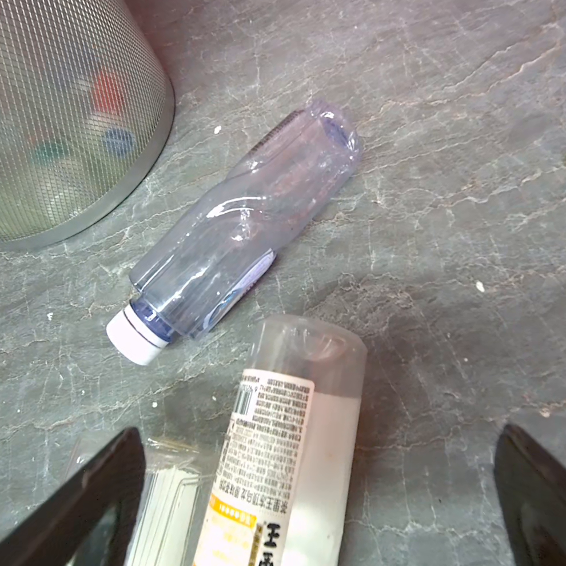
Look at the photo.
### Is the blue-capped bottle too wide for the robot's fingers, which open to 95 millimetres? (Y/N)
N.

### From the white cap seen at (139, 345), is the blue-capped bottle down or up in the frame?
up

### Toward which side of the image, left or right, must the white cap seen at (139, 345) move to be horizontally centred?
right

